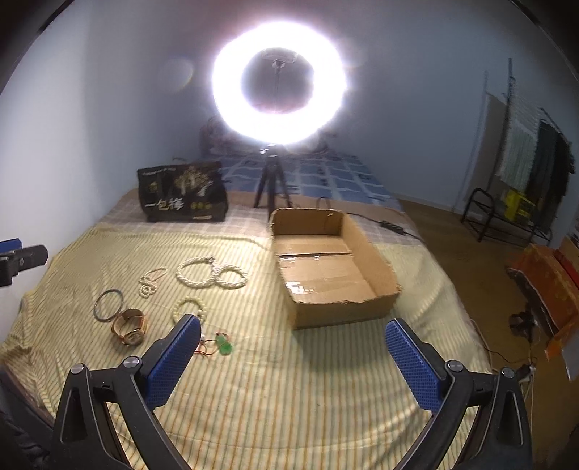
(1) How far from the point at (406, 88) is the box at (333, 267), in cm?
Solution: 174.6cm
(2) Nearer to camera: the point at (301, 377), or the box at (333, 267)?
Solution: the point at (301, 377)
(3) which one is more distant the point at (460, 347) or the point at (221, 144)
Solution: the point at (221, 144)
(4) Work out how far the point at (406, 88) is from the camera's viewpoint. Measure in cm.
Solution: 122.3cm
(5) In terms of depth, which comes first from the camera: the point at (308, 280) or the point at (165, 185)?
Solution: the point at (308, 280)
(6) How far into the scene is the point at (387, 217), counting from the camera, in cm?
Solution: 64.5cm
